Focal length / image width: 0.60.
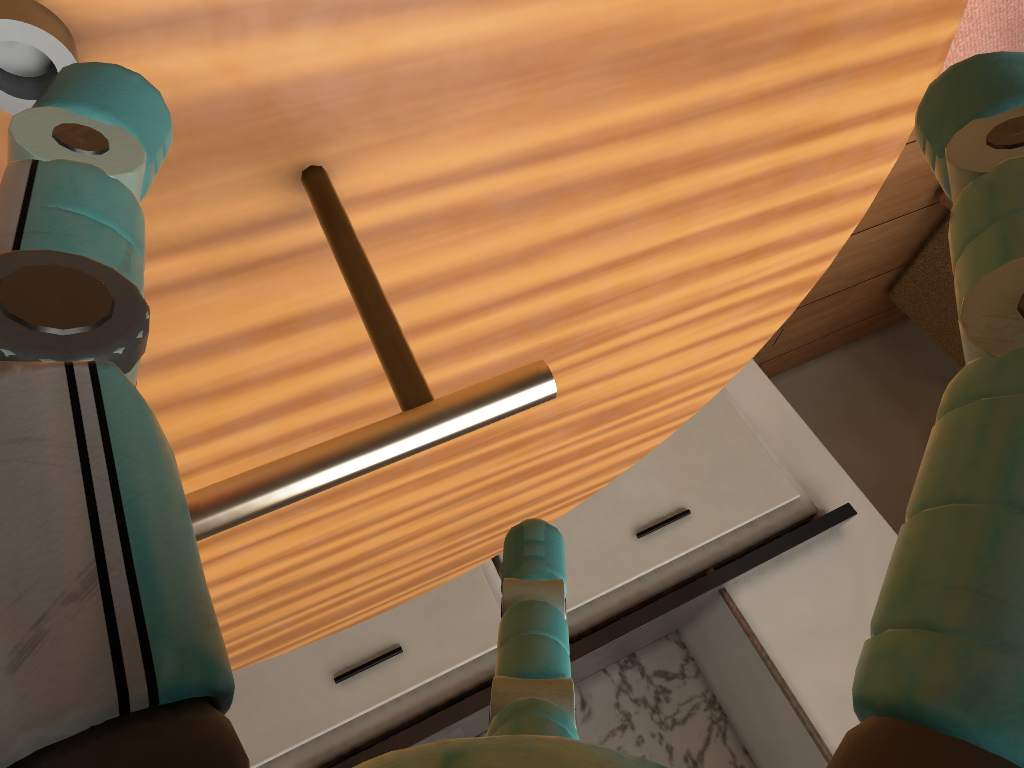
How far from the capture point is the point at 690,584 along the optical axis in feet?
5.689

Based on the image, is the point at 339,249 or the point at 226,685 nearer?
the point at 226,685

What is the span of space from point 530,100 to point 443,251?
124mm

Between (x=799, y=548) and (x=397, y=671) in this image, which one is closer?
(x=397, y=671)

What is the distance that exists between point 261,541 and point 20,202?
2.249 feet

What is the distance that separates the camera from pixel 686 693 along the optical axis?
2.185m

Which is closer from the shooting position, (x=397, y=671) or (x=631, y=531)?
(x=397, y=671)

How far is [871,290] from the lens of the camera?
119.24 inches

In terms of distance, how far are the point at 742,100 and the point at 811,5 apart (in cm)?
7.1

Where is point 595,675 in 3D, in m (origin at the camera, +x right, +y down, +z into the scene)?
(0.294, 1.025, 2.210)

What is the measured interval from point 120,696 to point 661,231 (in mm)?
569

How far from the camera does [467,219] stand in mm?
451

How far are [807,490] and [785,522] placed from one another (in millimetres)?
190

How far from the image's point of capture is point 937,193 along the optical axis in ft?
8.231

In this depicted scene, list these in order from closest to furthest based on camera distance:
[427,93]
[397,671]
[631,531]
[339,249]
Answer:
1. [339,249]
2. [427,93]
3. [397,671]
4. [631,531]

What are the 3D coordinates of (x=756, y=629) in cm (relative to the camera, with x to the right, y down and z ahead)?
(69.2, 69.5, 177.8)

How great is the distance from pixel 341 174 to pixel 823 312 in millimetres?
3051

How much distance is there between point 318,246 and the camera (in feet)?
1.350

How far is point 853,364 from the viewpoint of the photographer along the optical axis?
3442mm

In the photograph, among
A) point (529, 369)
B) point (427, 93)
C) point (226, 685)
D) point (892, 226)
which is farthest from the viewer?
point (892, 226)

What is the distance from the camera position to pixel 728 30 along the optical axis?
420mm

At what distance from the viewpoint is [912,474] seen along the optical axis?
308.9cm

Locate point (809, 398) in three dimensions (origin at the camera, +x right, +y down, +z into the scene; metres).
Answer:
(1.570, 0.077, 3.317)
